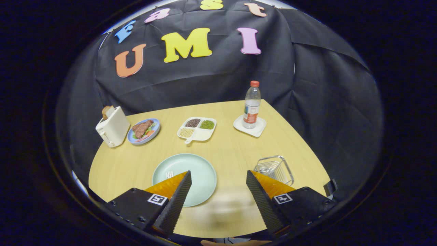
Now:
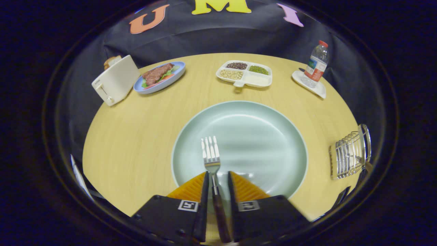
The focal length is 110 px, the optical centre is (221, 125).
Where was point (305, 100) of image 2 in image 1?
[239, 143]
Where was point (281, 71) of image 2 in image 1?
[228, 119]
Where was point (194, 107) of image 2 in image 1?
[163, 156]
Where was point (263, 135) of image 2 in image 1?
[195, 171]
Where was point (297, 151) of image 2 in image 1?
[214, 179]
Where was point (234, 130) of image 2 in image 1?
[181, 169]
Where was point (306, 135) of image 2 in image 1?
[227, 170]
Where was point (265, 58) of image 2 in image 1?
[221, 106]
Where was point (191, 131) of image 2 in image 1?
[160, 169]
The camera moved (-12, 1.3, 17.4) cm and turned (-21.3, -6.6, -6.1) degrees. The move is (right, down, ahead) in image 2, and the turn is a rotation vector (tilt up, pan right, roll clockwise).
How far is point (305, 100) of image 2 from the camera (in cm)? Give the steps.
In image 1: (239, 143)
Lens distortion: too large to triangulate
Depth by eye ≈ 23.1 cm
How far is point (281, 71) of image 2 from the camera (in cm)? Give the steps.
In image 1: (228, 119)
Lens distortion: too large to triangulate
Depth by eye ≈ 32.8 cm
